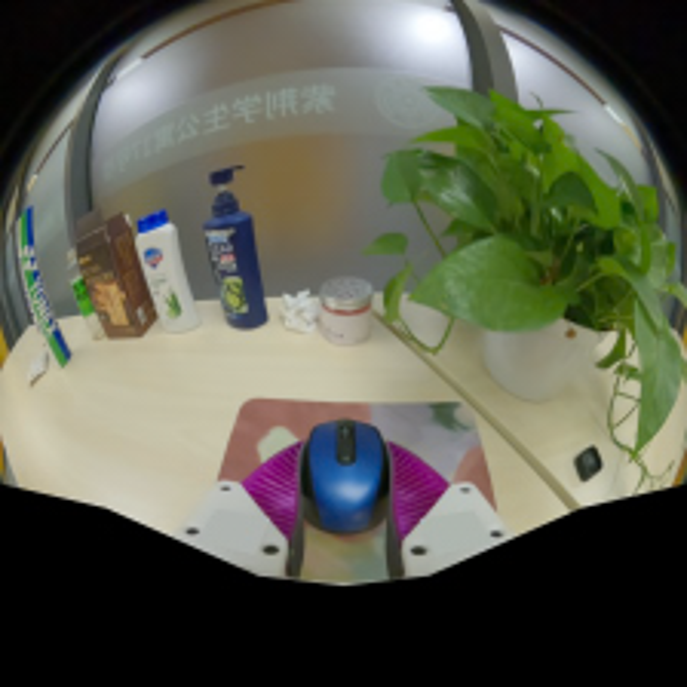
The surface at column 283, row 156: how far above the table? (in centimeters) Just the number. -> 24.8
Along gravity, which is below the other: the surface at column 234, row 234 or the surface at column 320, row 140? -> surface at column 234, row 234
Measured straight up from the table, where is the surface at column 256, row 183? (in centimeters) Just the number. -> 20.0
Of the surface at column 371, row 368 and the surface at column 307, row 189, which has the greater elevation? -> surface at column 307, row 189
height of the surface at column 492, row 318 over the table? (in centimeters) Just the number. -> 16.7
